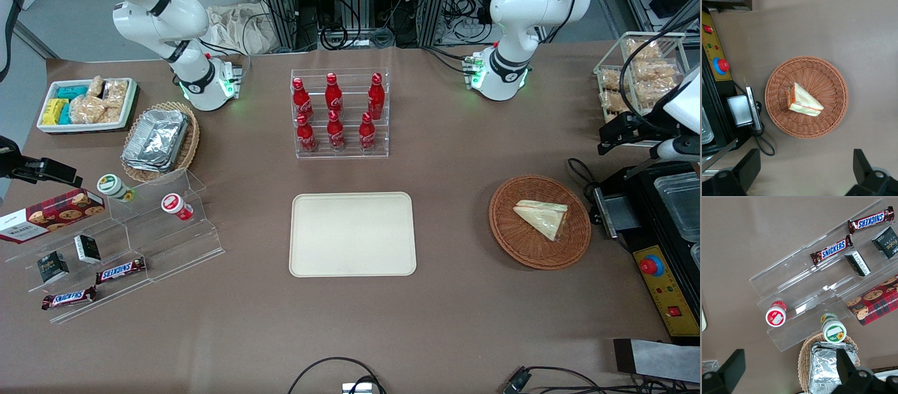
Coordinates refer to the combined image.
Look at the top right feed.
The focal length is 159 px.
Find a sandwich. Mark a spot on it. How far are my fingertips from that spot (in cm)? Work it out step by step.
Where the fingertips would meet: pixel (808, 150), depth ≈ 16.3 cm
Sandwich: pixel (804, 101), depth ≈ 50.8 cm
Ahead = object depth - fingertip depth = 50.8 - 16.3 = 34.5 cm
Right of the fingertips ≈ -3.7 cm
Down from the fingertips ≈ -5.0 cm
Total distance = √(ahead² + right² + down²) = √(34.5² + (-3.7)² + (-5.0)²) = 35.1 cm
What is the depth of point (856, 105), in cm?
61.7
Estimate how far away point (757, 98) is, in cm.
61.0
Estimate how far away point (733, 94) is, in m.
0.577
